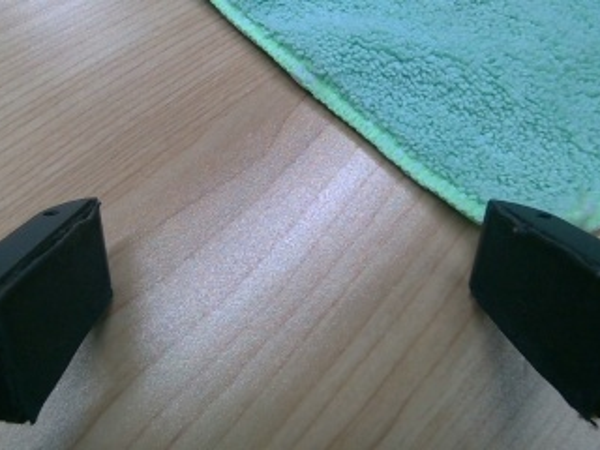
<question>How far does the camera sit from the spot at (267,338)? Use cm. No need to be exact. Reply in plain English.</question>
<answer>In camera coordinates, the spot at (267,338) has a depth of 9 cm.</answer>
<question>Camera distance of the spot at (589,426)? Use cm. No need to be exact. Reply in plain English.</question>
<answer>Measured from the camera, the spot at (589,426) is 9 cm away.</answer>
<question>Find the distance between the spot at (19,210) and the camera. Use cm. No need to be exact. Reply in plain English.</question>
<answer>The distance from the camera to the spot at (19,210) is 10 cm.</answer>
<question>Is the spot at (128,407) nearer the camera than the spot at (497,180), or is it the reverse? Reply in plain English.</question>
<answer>Out of the spot at (128,407) and the spot at (497,180), closest to the camera is the spot at (128,407).</answer>
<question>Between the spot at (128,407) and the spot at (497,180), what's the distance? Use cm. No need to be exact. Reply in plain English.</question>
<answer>The segment joining the spot at (128,407) and the spot at (497,180) has a length of 11 cm.</answer>
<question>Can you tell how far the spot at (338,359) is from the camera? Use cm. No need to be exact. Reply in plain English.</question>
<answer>The spot at (338,359) is at a depth of 9 cm.</answer>
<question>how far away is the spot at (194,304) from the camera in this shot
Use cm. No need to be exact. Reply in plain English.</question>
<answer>Measured from the camera, the spot at (194,304) is 10 cm away.</answer>
